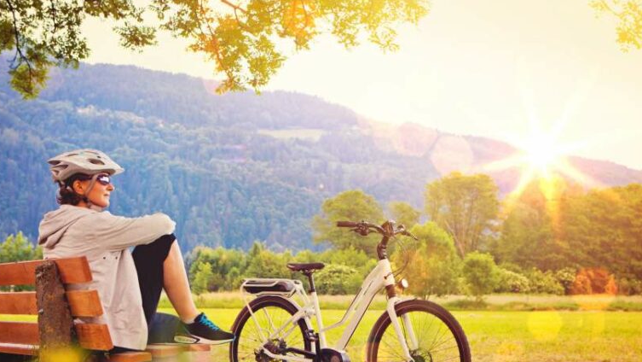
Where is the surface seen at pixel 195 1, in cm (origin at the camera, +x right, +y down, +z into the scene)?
(-217, -311, 1145)

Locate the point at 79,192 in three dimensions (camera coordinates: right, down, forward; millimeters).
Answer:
(-1601, 77, 4363)

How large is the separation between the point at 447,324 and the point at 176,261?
1.86 meters

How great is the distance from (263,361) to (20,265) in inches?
82.9

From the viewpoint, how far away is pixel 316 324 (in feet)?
17.4

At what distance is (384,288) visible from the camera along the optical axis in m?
4.87

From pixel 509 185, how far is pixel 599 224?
3452 cm

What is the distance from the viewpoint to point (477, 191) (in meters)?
50.7

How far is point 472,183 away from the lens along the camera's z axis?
50.6 meters

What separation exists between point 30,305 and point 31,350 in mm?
713

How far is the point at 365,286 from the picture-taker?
16.2 feet

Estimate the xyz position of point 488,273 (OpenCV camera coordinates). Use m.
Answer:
(8.10, 4.49, 31.94)

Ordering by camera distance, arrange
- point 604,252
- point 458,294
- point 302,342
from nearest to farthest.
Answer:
point 302,342
point 458,294
point 604,252

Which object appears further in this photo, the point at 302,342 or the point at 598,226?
the point at 598,226

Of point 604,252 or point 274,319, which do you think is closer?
point 274,319

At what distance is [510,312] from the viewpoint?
2724 cm

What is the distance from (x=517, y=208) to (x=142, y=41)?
4084 centimetres

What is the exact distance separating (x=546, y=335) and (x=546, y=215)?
30.3 meters

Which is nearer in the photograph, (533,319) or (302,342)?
(302,342)

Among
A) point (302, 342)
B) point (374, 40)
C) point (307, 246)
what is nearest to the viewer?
point (302, 342)

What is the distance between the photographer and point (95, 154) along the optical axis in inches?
177

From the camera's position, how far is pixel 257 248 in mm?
34979

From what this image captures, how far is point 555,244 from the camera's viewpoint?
143ft
